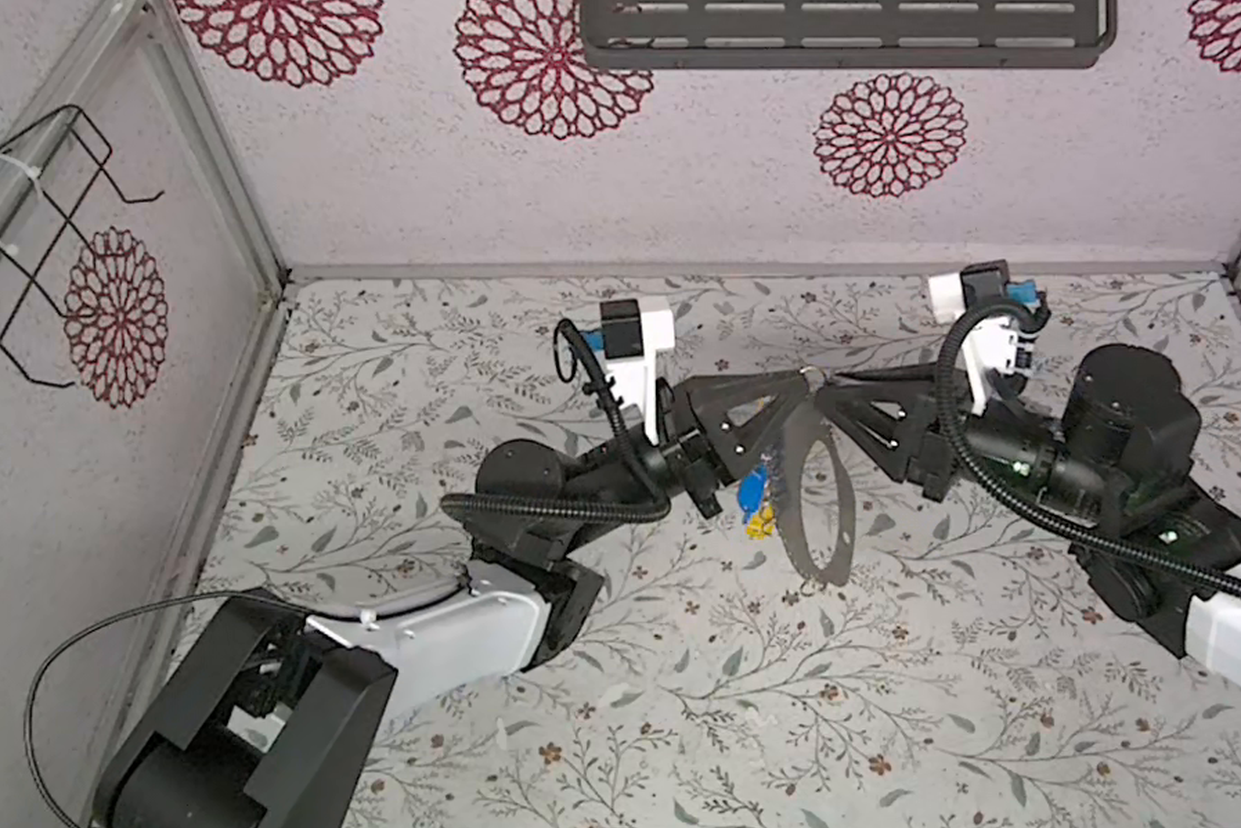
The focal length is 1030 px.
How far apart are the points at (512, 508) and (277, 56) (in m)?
0.677
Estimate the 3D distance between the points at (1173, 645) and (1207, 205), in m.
0.799
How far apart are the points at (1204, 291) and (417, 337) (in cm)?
92.6
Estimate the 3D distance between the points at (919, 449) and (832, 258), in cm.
65.4
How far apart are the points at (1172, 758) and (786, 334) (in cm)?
57.0
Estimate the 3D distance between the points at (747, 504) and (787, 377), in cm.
15.5
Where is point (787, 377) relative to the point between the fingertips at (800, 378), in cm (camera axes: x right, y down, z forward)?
-0.9, -0.1, -0.7
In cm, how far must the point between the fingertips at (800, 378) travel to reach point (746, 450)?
6.1
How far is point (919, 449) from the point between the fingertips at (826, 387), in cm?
8.7
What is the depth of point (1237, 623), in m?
0.538
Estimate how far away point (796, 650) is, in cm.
93.7
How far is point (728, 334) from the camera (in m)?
1.184
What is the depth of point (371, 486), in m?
1.053
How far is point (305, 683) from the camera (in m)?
0.509
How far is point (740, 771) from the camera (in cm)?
86.9
